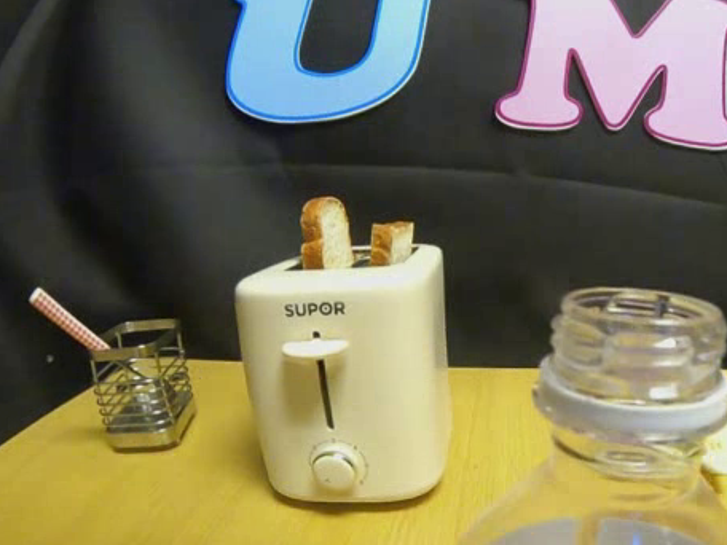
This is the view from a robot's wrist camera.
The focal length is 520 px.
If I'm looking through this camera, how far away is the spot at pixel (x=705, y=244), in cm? In camera coordinates, the spot at pixel (x=705, y=244) has a depth of 60.0 cm.
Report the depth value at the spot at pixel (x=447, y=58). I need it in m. The distance from the camera to the spot at pixel (x=447, y=58) is 0.628 m.
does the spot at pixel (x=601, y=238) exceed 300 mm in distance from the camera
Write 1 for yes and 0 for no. 1
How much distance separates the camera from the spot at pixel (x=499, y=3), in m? Measured from the camera, the spot at pixel (x=499, y=3) is 0.614 m away.
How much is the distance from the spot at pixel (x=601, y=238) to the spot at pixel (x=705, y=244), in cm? Going straight from the spot at pixel (x=601, y=238) to the spot at pixel (x=705, y=244) covers 15.5 cm.
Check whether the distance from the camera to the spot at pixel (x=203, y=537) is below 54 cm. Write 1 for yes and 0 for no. 1
